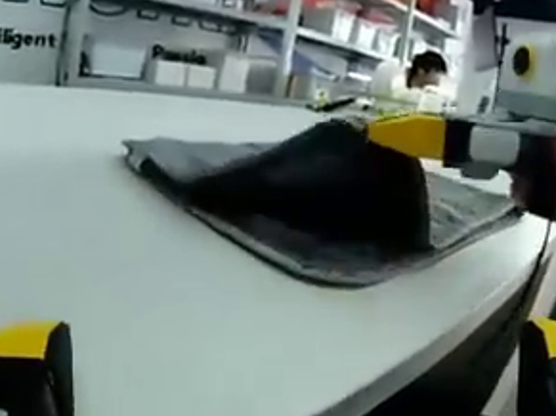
### Which sits further from the lens, pixel [348, 170] or pixel [203, 46]?
pixel [203, 46]

### checking depth order, pixel [92, 155] or pixel [83, 62] nearer the camera?
pixel [92, 155]

### Is pixel [469, 195] less than 0.77 m away from where the picture was taken? True or false?
True

### Tell me whether pixel [428, 231] is closer to the camera than pixel [25, 233]. True or false?
False

### Find the real distance, not the image one, between pixel [25, 233] and pixel [428, 231]. [m] A rough figure will do.
0.27

### Say how far pixel [203, 46] is from pixel [348, 170]. [m] A rough figure will do.
3.12

